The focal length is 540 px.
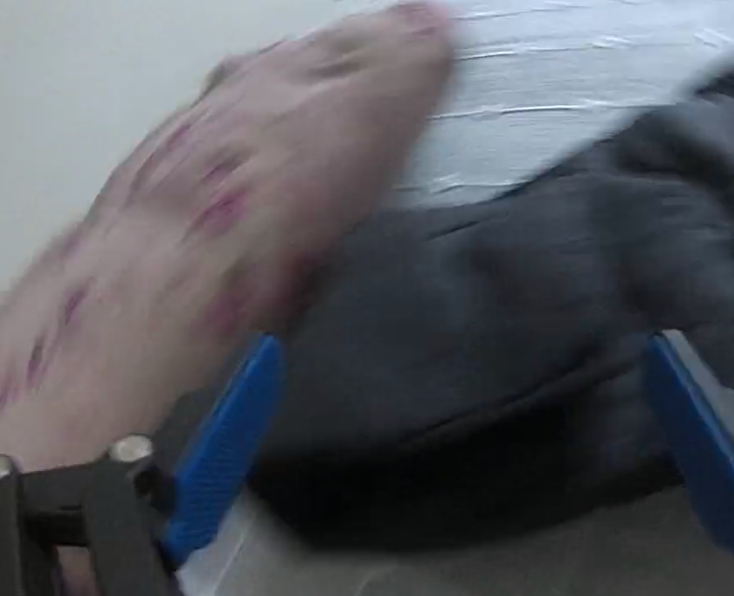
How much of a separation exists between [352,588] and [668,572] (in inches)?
5.66

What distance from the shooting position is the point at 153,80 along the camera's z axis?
1066 millimetres

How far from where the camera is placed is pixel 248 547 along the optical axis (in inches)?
10.98

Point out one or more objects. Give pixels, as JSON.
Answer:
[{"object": "floral pillow", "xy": [204, 217]}, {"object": "dark sleeve", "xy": [481, 346]}]

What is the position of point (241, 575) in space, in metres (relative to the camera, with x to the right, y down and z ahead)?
(-0.076, 0.158, 0.269)

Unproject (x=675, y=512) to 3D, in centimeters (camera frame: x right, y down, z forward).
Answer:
(11.8, 9.3, 17.9)

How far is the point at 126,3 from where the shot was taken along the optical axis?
38.36 inches

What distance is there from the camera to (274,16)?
1235 millimetres

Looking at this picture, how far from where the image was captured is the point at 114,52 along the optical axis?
0.987 metres

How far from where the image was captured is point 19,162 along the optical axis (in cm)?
89.9

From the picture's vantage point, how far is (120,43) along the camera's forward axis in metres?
0.992

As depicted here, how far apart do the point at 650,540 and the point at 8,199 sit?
3.732 ft

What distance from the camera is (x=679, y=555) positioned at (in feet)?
0.555

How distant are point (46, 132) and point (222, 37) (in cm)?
49.0

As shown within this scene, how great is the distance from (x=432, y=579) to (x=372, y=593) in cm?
3.1
